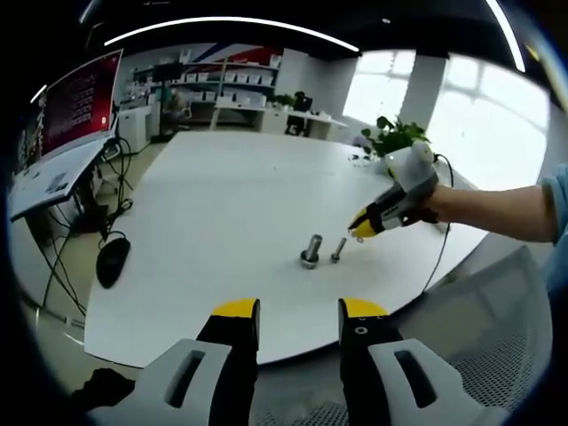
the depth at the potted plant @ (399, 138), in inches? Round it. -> 33 in.
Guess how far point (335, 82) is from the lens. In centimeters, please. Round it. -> 424 cm.
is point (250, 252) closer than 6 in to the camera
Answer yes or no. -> No.
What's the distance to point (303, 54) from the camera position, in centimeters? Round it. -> 391 cm.
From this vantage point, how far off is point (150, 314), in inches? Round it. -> 8 in.
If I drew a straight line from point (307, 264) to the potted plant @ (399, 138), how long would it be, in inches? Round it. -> 35 in.
